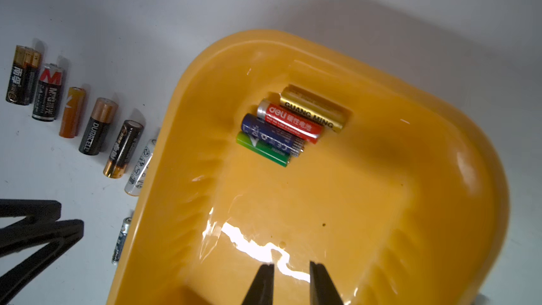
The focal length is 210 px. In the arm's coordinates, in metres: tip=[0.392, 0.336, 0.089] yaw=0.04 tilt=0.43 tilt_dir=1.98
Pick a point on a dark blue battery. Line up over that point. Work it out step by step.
Dark blue battery: pixel (289, 143)
Going straight down, the gripper lands at: (303, 217)
Gap right in the image ~ -0.009 m
Gap up in the image ~ 0.053 m
Image right, in the arm's axes = (cos(yaw), sin(yaw)) = (cos(0.04), sin(0.04)) = (0.999, 0.040)
Image up, in the arm's axes = (-sin(yaw), cos(yaw)) = (-0.040, 0.999)
Move = gap right * image right + gap up * image up = -0.009 * (0.999, 0.040) + 0.053 * (-0.040, 0.999) = (-0.011, 0.053) m
New position = tip + move = (0.392, 0.336) + (-0.011, 0.053) = (0.381, 0.389) m
Distance to move = sqrt((-0.011)**2 + 0.053**2) = 0.054 m
Lined up before moving (within 0.02 m)? 0.054 >= 0.02, so no
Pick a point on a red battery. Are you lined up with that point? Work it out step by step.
Red battery: pixel (276, 116)
Going straight down, the gripper lands at: (303, 217)
Gap right in the image ~ -0.018 m
Gap up in the image ~ 0.071 m
Image right, in the arm's axes = (cos(yaw), sin(yaw)) = (cos(0.04), sin(0.04)) = (0.999, 0.040)
Image up, in the arm's axes = (-sin(yaw), cos(yaw)) = (-0.040, 0.999)
Move = gap right * image right + gap up * image up = -0.018 * (0.999, 0.040) + 0.071 * (-0.040, 0.999) = (-0.021, 0.070) m
New position = tip + move = (0.392, 0.336) + (-0.021, 0.070) = (0.371, 0.406) m
Distance to move = sqrt((-0.021)**2 + 0.070**2) = 0.073 m
Lined up (within 0.02 m)? 0.073 >= 0.02, so no
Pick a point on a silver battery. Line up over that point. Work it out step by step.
Silver battery: pixel (133, 188)
Going straight down, the gripper lands at: (303, 217)
Gap right in the image ~ -0.151 m
Gap up in the image ~ 0.015 m
Image right, in the arm's axes = (cos(yaw), sin(yaw)) = (cos(0.04), sin(0.04)) = (0.999, 0.040)
Image up, in the arm's axes = (-sin(yaw), cos(yaw)) = (-0.040, 0.999)
Move = gap right * image right + gap up * image up = -0.151 * (0.999, 0.040) + 0.015 * (-0.040, 0.999) = (-0.151, 0.009) m
New position = tip + move = (0.392, 0.336) + (-0.151, 0.009) = (0.241, 0.345) m
Distance to move = sqrt((-0.151)**2 + 0.009**2) = 0.151 m
Lined up before moving (within 0.02 m)? 0.151 >= 0.02, so no
